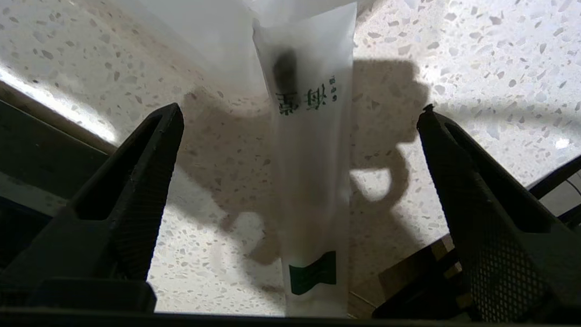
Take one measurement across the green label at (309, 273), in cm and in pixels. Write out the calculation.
Physical size ≈ 2.6 cm
Edges: (290, 280), (335, 266)
Size in the image = √((335 − 290)² + (280 − 266)²) = 47 px
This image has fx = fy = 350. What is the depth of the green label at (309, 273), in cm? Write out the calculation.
Depth = focal length × physical size / size in the image = 350 × 2.6 / 47 = 19.4 cm
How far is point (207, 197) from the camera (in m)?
0.173
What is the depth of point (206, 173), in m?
0.165
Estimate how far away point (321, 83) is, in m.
0.122
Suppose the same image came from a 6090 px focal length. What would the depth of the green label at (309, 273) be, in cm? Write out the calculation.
Depth = focal length × physical size / size in the image = 6090 × 2.6 / 47 = 336.9 cm
